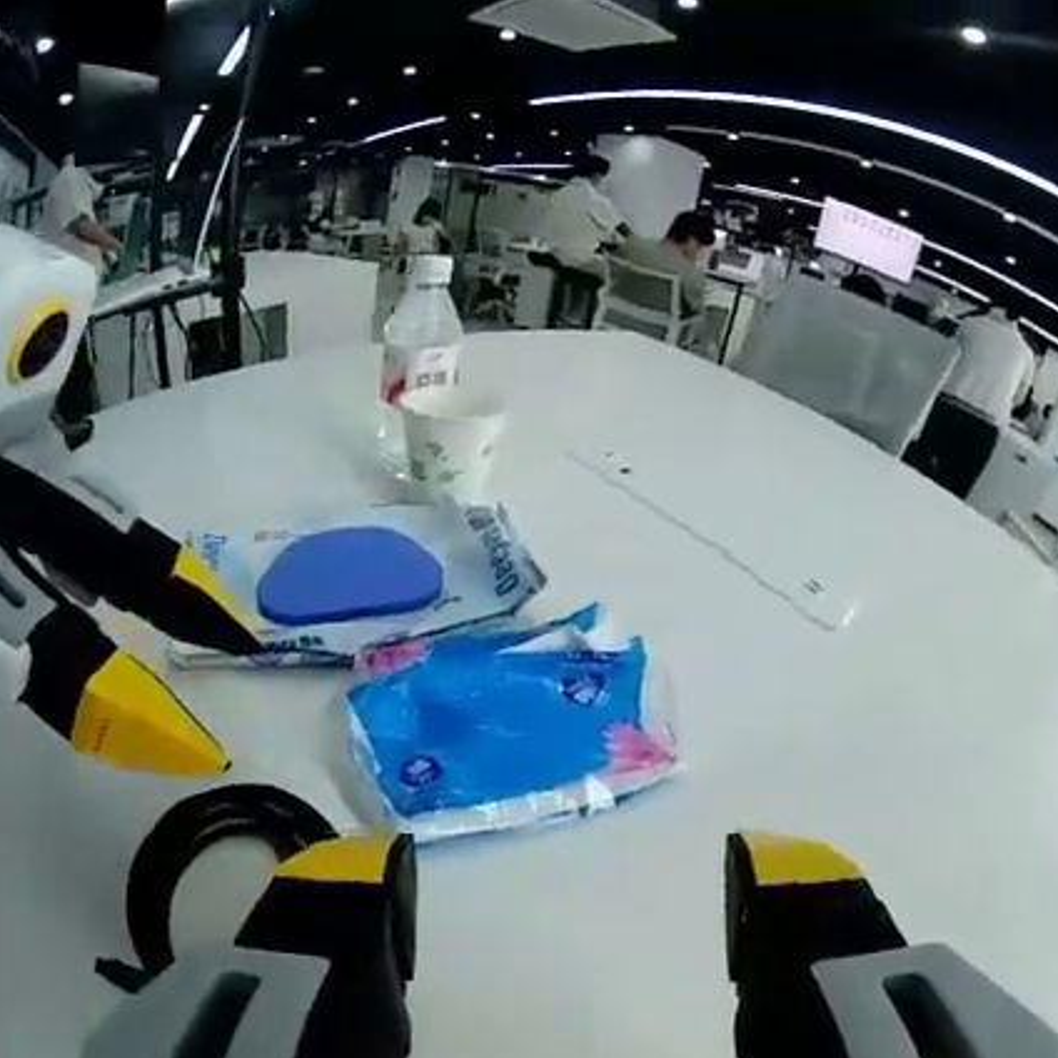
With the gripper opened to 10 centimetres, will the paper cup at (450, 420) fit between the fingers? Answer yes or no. Yes.
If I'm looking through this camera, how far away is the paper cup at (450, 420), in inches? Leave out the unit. 12.7
